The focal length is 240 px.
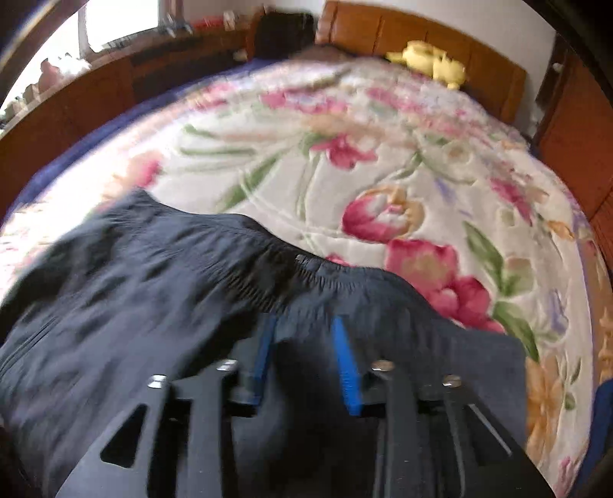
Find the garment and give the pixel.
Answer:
[153, 307]

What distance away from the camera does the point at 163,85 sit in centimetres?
75.5

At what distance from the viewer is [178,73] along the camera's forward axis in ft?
2.567

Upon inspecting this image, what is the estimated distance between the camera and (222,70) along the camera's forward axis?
3.220ft

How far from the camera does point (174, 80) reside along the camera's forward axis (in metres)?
0.787
